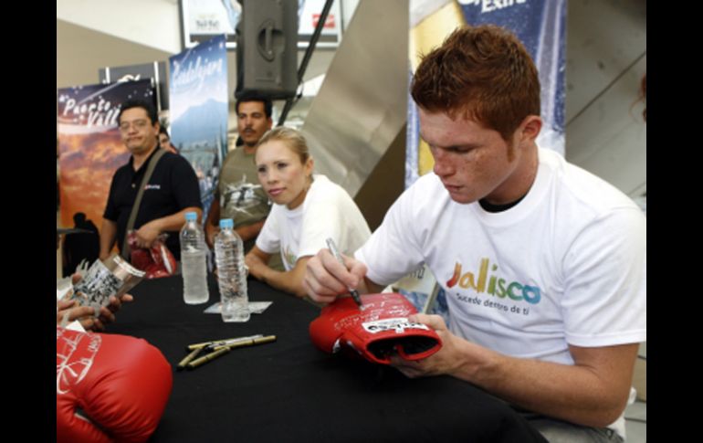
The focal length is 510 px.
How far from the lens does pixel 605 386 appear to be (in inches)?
39.0

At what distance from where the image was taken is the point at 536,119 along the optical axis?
1116 millimetres

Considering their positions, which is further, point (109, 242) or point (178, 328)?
point (109, 242)

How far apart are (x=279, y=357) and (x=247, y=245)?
1.96 m

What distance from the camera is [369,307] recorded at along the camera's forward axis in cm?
104

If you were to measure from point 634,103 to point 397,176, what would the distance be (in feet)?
5.83

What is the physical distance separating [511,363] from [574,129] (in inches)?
80.9

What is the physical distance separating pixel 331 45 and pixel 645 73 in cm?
518

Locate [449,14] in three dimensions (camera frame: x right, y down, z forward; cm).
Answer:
(48, -102, 252)

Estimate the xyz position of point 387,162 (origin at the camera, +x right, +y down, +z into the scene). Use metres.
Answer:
(0.27, -0.44, 3.80)

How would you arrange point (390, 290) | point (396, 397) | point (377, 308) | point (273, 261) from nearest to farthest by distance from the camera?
point (396, 397) → point (377, 308) → point (390, 290) → point (273, 261)

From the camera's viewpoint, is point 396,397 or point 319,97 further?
point 319,97

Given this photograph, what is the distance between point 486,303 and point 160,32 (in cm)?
671

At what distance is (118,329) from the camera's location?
1.33 m

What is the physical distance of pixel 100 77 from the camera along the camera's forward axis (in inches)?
209

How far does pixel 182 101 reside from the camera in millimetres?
3986

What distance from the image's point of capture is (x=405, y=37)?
3.36 m

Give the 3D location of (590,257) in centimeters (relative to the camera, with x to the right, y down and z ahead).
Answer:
(49, 7, 105)

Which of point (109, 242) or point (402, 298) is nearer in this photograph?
point (402, 298)

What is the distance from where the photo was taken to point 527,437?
78cm

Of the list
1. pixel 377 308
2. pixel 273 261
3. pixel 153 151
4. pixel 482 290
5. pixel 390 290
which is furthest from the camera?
pixel 153 151

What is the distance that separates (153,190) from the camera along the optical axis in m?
3.00

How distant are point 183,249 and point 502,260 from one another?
1187 mm
